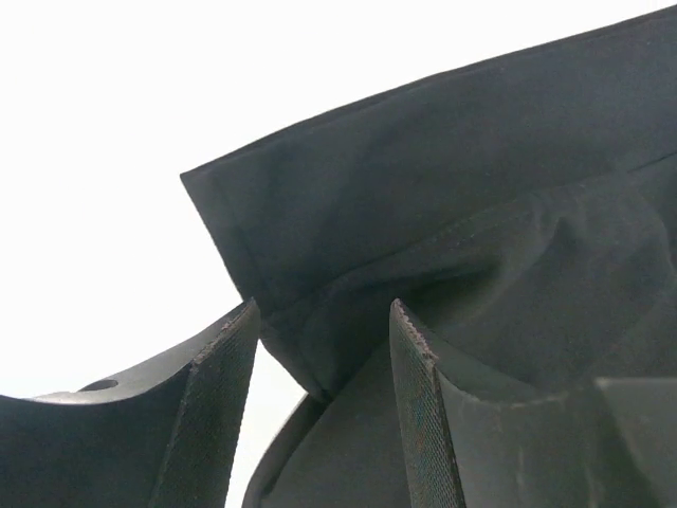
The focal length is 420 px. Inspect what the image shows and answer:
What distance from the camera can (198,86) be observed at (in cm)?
15.5

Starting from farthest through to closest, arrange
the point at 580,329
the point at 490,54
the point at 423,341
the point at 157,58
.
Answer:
the point at 580,329 → the point at 490,54 → the point at 157,58 → the point at 423,341

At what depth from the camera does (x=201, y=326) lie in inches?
6.90

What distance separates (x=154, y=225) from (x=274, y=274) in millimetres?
51

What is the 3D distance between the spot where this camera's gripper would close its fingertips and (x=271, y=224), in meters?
0.04

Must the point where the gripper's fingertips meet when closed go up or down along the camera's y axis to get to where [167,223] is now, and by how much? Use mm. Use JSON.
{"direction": "up", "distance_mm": 30}

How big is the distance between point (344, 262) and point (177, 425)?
10.6 centimetres

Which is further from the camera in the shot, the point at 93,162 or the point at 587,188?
the point at 587,188

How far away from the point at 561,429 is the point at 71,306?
0.576 ft

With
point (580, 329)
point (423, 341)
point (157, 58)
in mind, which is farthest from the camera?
point (580, 329)

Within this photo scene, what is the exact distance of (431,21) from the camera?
0.560ft

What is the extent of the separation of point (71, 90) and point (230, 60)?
2.23 inches

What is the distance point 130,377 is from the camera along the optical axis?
79 mm

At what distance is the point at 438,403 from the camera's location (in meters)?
0.07

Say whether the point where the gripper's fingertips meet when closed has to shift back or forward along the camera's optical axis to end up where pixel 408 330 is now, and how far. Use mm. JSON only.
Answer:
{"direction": "back", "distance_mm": 40}

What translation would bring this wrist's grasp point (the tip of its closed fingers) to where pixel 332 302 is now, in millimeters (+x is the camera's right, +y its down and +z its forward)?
(4, 1, 21)

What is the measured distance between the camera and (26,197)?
0.487ft

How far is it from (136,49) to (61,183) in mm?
56

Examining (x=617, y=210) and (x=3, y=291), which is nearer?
(x=3, y=291)

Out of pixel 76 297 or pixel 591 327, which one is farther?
pixel 591 327

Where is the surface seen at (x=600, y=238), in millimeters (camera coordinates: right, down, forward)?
(137, -10, 215)

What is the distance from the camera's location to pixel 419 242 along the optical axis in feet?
0.59

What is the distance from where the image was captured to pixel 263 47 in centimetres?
15.8

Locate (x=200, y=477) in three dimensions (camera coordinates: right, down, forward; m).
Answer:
(-0.028, 0.045, 0.084)

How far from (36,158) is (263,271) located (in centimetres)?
9.0

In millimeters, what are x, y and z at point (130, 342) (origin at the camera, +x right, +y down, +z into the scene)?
(-85, 35, 170)

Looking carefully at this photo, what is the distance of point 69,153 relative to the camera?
14.9cm
